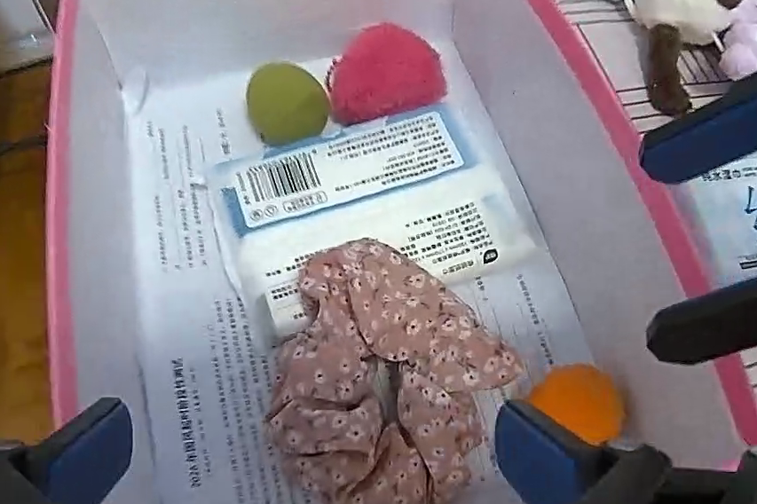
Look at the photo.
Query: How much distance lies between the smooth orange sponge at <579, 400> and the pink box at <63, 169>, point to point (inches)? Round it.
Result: about 9 in
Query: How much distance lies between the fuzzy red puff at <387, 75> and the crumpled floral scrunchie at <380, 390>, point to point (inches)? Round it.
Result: about 6 in
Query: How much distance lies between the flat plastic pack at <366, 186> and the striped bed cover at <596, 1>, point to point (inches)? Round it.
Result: about 9 in
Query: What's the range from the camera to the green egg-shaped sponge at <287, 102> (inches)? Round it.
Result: about 13 in
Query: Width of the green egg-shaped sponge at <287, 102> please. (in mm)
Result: about 42 mm
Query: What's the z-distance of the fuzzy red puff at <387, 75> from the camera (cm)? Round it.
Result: about 33 cm
